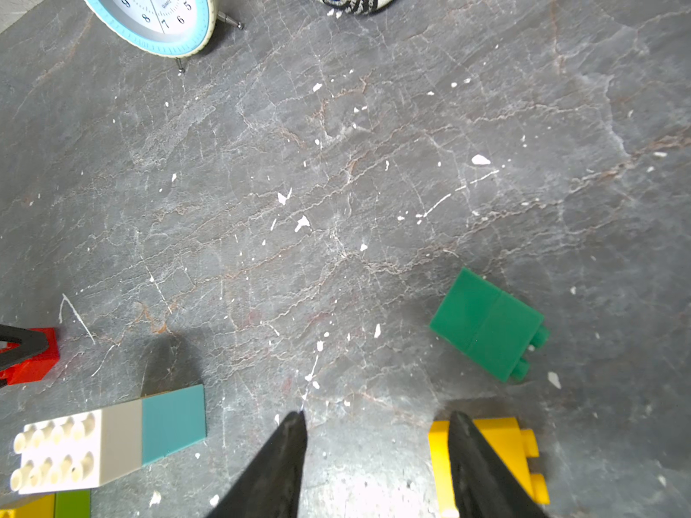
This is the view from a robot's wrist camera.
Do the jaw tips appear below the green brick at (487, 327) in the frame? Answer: Yes.
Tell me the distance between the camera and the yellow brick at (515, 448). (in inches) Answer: From the viewpoint of this photo, the yellow brick at (515, 448) is 4.6 inches away.
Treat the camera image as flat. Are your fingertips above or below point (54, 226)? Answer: In the camera image, the fingertips are below point (54, 226).
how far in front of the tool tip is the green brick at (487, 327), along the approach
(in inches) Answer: Moving straight along its axis, the tool tip reaches the level of the green brick at (487, 327) after 1.5 inches.
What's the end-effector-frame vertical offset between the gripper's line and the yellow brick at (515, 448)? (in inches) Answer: The end-effector-frame vertical offset from the gripper line to the yellow brick at (515, 448) comes out to 1.1 inches down.
